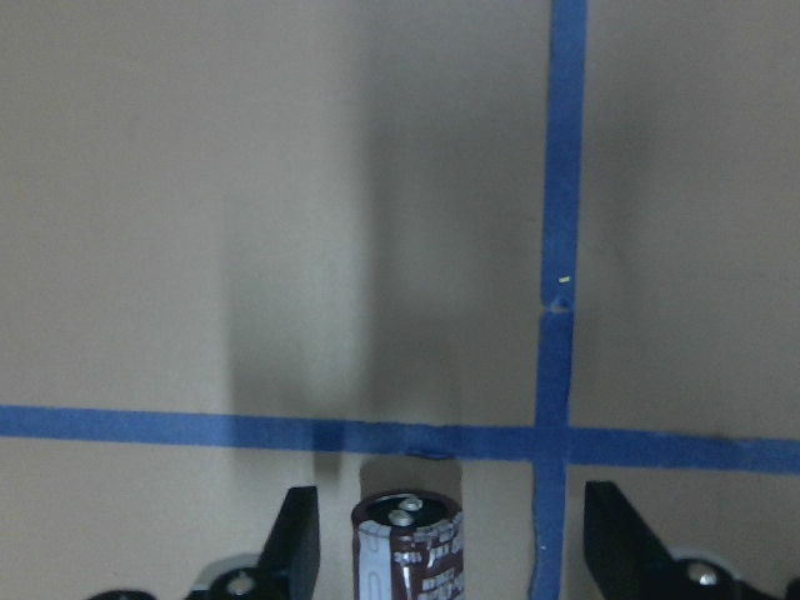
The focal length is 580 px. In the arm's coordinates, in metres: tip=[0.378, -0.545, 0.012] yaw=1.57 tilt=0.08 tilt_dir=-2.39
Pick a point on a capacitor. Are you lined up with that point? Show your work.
Capacitor: at (406, 545)
Going straight down, the gripper lands at: (448, 509)
Offset right in the picture ≈ -0.011 m
Offset up in the picture ≈ -0.003 m
Picture right, in the arm's axes = (cos(yaw), sin(yaw)) = (cos(1.57), sin(1.57)) = (0.001, 1.000)
Picture up, in the arm's axes = (-sin(yaw), cos(yaw)) = (-1.000, 0.001)
Move = offset right · picture right + offset up · picture up = -0.011 · (0.001, 1.000) + (-0.003) · (-1.000, 0.001) = (0.003, -0.011) m
Target = tip + move = (0.378, -0.545) + (0.003, -0.011) = (0.381, -0.556) m
Distance to move = √(0.003² + (-0.011)²) = 0.011 m
Lined up (within 0.02 m)? 0.011 < 0.02, so yes
